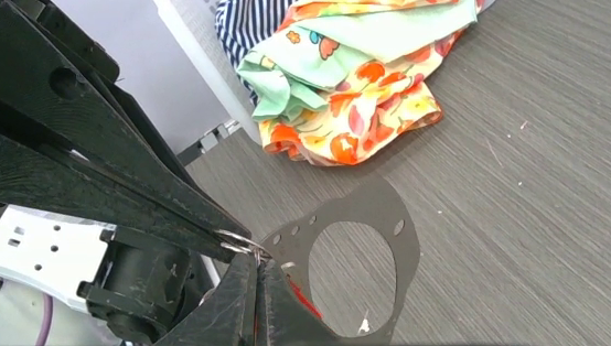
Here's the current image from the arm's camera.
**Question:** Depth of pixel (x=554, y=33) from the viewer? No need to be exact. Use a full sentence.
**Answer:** The estimated depth of pixel (x=554, y=33) from the camera is 53 centimeters.

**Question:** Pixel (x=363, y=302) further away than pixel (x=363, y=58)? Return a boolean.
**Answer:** false

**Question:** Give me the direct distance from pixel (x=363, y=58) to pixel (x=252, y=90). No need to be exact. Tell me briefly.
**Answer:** Going straight from pixel (x=363, y=58) to pixel (x=252, y=90) covers 13 centimeters.

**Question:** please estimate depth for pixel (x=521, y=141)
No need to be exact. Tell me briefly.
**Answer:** From the lens, pixel (x=521, y=141) is about 47 centimeters away.

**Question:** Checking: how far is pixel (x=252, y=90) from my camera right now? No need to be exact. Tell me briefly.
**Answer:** The scene depth at pixel (x=252, y=90) is 58 centimeters.

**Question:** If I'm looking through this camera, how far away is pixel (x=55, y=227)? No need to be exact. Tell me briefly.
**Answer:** Looking through the camera, pixel (x=55, y=227) is about 36 centimeters away.

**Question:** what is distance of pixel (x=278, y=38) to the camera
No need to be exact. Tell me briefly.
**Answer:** Measured from the camera, pixel (x=278, y=38) is 54 centimeters away.

